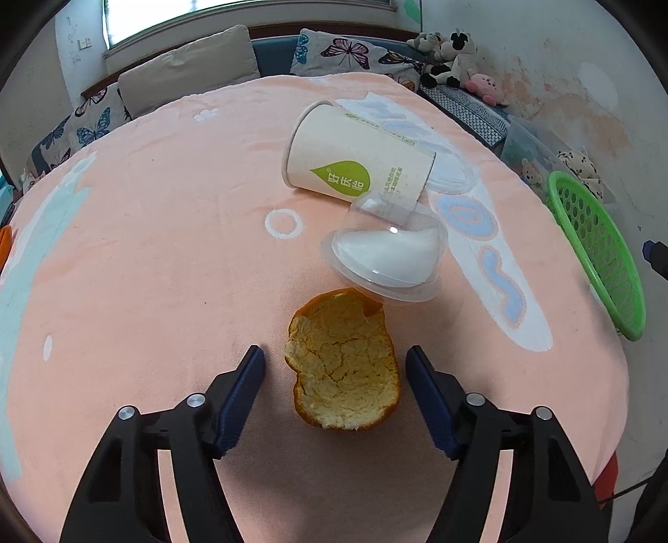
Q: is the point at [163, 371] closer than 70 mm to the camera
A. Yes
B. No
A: B
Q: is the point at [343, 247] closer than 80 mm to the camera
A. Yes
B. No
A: B
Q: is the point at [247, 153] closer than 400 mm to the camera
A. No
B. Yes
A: B
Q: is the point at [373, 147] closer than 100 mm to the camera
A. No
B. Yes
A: A
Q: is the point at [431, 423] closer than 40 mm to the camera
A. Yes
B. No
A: B
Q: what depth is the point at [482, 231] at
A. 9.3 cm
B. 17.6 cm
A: B
